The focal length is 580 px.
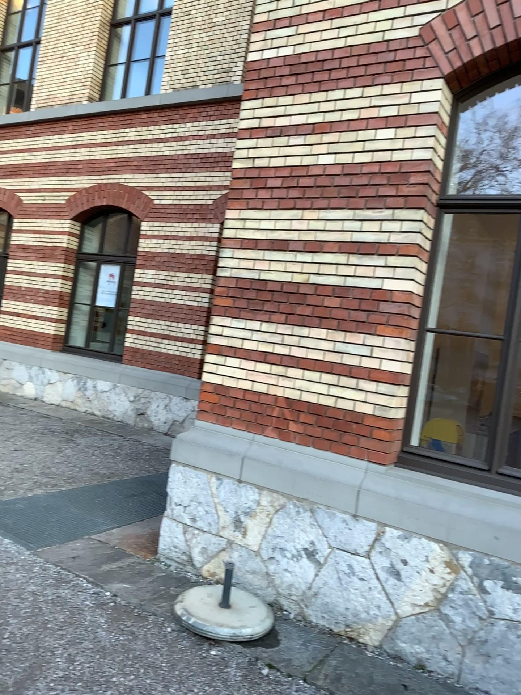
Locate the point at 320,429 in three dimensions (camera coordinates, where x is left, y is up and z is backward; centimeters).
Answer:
(-39, -57, -368)

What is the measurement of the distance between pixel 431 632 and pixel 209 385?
2.07 meters

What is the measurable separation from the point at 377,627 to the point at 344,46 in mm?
3611

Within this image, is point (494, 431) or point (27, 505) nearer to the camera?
point (494, 431)

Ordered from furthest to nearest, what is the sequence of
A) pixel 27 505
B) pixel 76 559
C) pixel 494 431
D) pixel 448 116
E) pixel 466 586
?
1. pixel 27 505
2. pixel 76 559
3. pixel 448 116
4. pixel 494 431
5. pixel 466 586

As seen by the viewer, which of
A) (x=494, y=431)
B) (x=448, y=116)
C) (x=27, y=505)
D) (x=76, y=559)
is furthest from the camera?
(x=27, y=505)

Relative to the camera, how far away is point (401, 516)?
10.7ft

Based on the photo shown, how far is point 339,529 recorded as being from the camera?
3441 millimetres

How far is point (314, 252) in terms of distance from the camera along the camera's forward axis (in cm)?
378

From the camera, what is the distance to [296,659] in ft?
9.96

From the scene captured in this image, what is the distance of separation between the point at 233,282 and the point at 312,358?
0.85 m

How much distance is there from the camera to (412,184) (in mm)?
3516

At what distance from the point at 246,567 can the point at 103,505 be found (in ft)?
5.80

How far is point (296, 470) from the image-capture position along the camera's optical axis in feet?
11.9

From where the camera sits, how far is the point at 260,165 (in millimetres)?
4078

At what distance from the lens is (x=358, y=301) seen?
3.60 m

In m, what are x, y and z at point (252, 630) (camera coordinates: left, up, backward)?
(0.04, -1.59, -3.15)

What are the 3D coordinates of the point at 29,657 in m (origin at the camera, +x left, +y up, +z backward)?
(1.10, -1.52, -2.75)

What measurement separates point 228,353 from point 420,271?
1.44m

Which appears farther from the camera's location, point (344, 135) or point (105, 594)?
point (344, 135)

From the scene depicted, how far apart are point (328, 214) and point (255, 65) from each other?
1.34 meters

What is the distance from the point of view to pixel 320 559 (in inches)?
137

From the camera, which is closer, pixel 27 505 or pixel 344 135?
pixel 344 135
